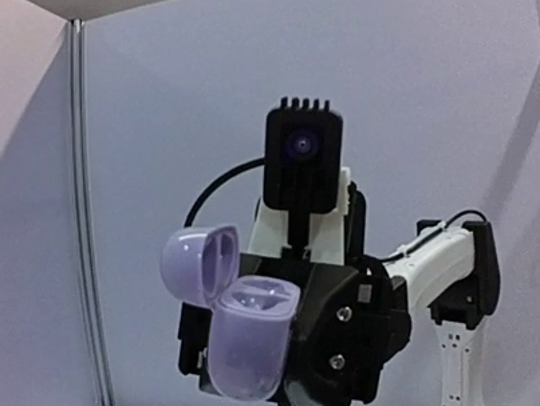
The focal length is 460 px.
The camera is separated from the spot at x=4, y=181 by 75.2 cm.
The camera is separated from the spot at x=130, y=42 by 94.3 cm.
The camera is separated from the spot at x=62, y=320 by 88.8 cm.
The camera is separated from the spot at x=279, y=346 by 10.4 cm.
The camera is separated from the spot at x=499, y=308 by 79.7 cm.
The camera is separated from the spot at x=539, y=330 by 77.9 cm.
